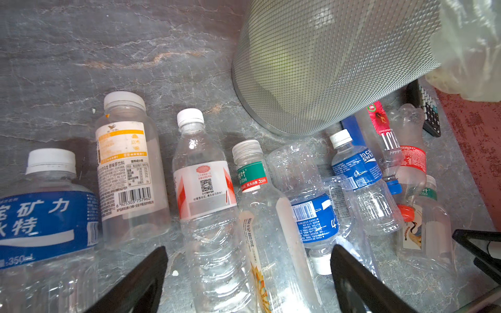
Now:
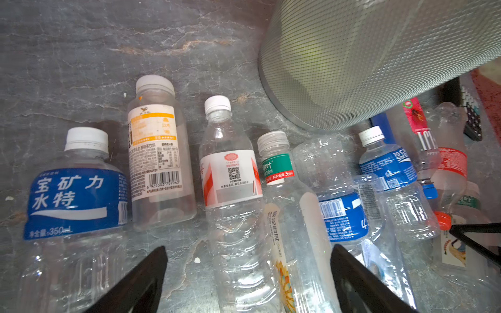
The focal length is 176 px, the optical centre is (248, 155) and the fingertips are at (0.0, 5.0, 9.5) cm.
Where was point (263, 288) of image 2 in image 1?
[238, 295]
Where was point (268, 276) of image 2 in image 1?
[243, 283]
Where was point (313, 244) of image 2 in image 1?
[289, 247]
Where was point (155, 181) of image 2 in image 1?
[125, 199]
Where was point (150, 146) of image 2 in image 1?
[119, 164]
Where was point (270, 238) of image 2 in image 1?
[245, 245]
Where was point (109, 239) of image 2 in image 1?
[78, 261]
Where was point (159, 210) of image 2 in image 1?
[131, 227]
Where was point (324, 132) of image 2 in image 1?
[298, 137]
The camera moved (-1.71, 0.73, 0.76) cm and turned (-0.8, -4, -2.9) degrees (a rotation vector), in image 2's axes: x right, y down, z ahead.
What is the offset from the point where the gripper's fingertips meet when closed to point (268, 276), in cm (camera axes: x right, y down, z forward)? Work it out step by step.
Match in image 1: (243, 283)
Lens distortion: small
With the camera's turn undone = (243, 283) rotated by (0.8, 4, 2.9) degrees = (249, 279)
Parallax in x = 249 - 268 = -19 px
Pixels from centre = 249 - 248 = 1 px
Depth = (focal length × move right - pixels from centre × move ahead) / parallax = (176 × (-1.71) - 1 × 0.76) / (-19) = (-300.96 - 0.76) / (-19) = -301.72 / (-19) = 15.9 cm
Right of the camera ≈ 1.8 cm
Down from the camera ≈ 10.3 cm
Offset = (right, down, depth) - fingertips = (1.8, 10.3, 15.9) - (0.0, 5.0, 9.5) = (1.8, 5.3, 6.4) cm
Between the fingers? no
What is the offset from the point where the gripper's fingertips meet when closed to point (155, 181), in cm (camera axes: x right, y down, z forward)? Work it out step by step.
Match in image 1: (125, 199)
Lens distortion: small
With the camera's turn undone = (125, 199) rotated by (0.8, 4, 2.9) degrees = (141, 189)
Parallax in x = 141 - 155 = -14 px
Pixels from centre = 141 - 248 = -107 px
Depth = (focal length × move right - pixels from centre × move ahead) / parallax = (176 × (-1.71) - (-107) × 0.76) / (-14) = (-300.96 - (-81.32)) / (-14) = -219.64 / (-14) = 15.7 cm
Right of the camera = (x - centre x) × depth / focal length = (155 - 248) × 15.7 / 176 = -8.3 cm
Down from the camera = (y - centre y) × depth / focal length = (181 - 155) × 15.7 / 176 = 2.3 cm
Offset = (right, down, depth) - fingertips = (-8.3, 2.3, 15.7) - (0.0, 5.0, 9.5) = (-8.3, -2.7, 6.2) cm
Between the fingers? no
